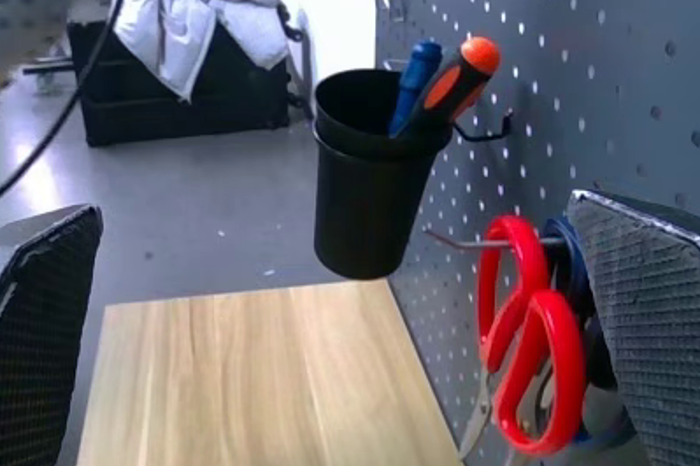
Jaw opening for the red-handled screwdriver?
Approx. 23 mm
I'm curious how long the red-handled screwdriver is.
Approx. 64 mm
